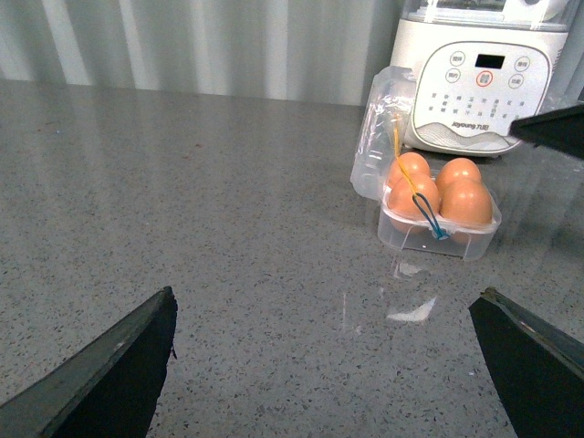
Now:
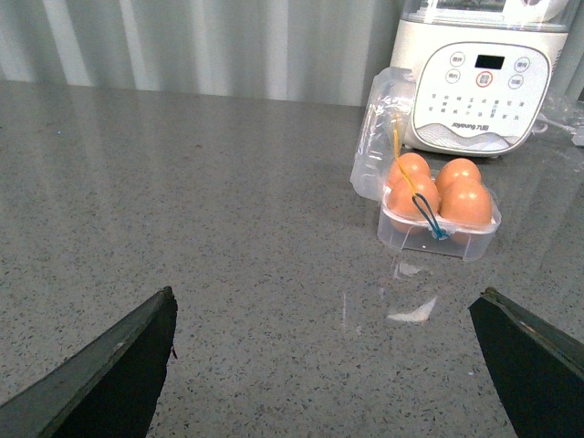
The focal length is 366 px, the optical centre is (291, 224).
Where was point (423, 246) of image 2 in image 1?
[424, 246]
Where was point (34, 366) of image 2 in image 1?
[32, 366]
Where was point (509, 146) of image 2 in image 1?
[509, 146]
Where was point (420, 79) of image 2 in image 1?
[420, 79]
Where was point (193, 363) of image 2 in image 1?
[193, 363]
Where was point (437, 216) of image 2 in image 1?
[437, 216]
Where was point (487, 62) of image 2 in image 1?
[487, 61]
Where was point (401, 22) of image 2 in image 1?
[401, 21]
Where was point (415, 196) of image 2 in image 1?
[415, 196]
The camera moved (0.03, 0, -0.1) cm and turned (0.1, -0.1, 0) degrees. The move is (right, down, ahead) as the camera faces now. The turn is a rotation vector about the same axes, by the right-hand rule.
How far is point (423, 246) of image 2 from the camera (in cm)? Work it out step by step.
Match in image 1: (424, 246)
Lens distortion: small
Without the rotation = (424, 246) rotated by (-0.1, 0.1, 0) degrees = (425, 247)
Shift in x = 425 - 423 = 2 px, too small to triangulate
Depth by eye ≈ 31.7 cm
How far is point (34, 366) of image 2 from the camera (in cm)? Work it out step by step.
Match in image 1: (32, 366)
Lens distortion: small
Without the rotation = (32, 366) rotated by (-0.1, 0.1, 0) degrees = (33, 367)
Shift in x = 33 - 34 = -1 px, too small to triangulate
Depth by eye ≈ 21.2 cm
